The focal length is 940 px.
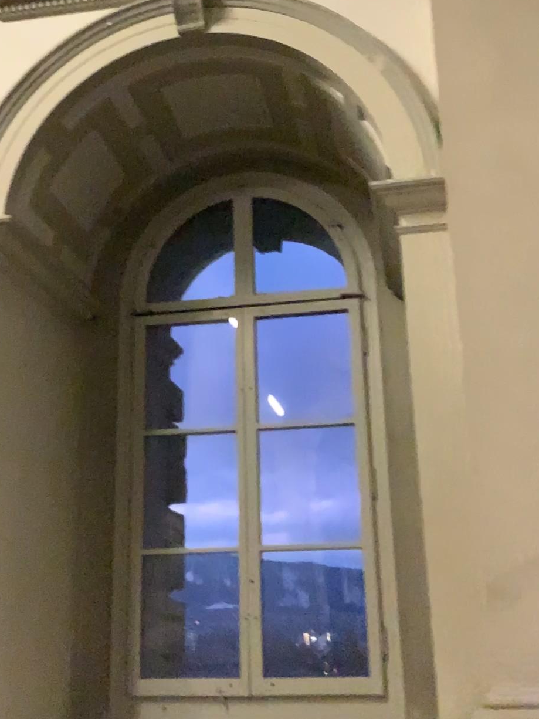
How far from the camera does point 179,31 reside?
4133 mm

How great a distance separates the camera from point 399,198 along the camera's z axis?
3984mm

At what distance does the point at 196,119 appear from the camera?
4.74 meters

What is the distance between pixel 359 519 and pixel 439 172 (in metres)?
1.76

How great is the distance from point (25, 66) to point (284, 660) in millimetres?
3036

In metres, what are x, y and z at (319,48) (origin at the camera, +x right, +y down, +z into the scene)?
(0.22, -1.33, 4.00)

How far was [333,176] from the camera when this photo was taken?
4856 millimetres

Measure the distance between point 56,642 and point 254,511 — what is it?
1.12m

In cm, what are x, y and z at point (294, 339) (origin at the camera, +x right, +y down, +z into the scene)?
(13, -11, 487)

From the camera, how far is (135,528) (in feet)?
15.5

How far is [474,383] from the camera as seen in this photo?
3469mm

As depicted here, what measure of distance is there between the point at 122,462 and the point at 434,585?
6.40 ft

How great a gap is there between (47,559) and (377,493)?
1.59 m

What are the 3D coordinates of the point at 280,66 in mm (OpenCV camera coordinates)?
(50, -1316, 4192)

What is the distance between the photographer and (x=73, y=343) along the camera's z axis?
15.6 feet

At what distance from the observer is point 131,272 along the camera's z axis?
4931 mm

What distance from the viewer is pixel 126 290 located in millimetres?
4937

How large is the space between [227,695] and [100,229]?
2418 millimetres
